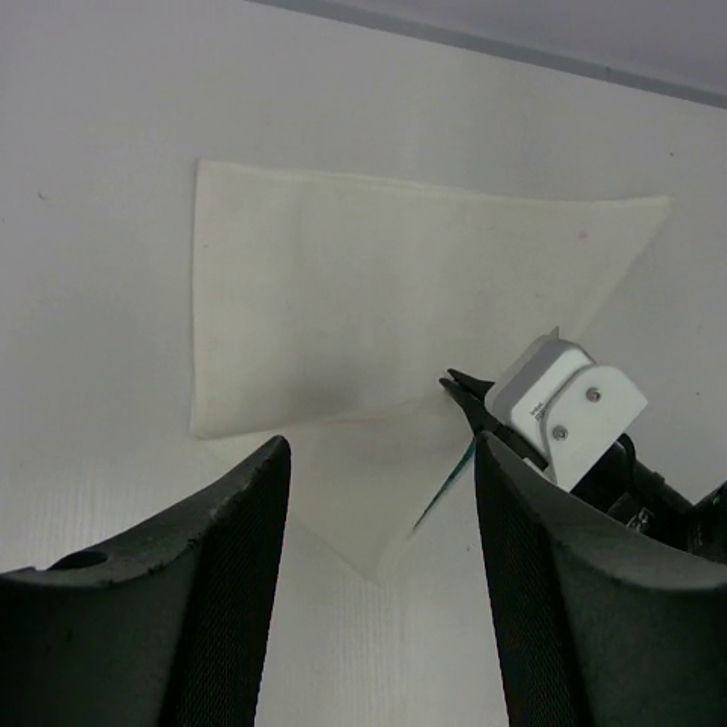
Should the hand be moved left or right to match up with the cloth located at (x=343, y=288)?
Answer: The cloth located at (x=343, y=288)? left.
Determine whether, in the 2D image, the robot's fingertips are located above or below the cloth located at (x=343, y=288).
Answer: The robot's fingertips appear below the cloth located at (x=343, y=288) in the 2D image.
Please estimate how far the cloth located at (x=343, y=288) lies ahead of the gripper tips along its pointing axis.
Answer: I'd say 29.1 cm.
